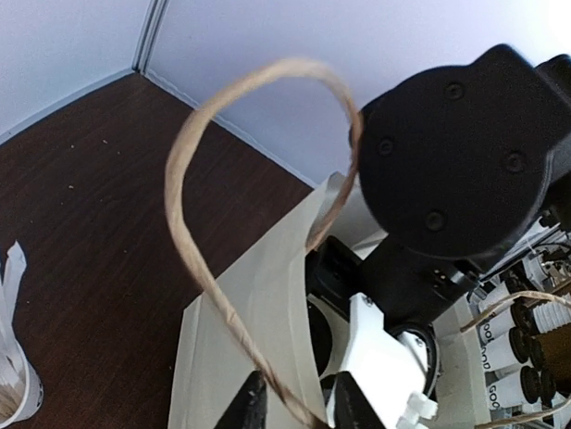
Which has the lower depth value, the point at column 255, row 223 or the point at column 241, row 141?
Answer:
the point at column 255, row 223
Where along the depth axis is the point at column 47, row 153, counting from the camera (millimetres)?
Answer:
392mm
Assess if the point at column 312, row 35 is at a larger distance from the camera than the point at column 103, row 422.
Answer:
yep
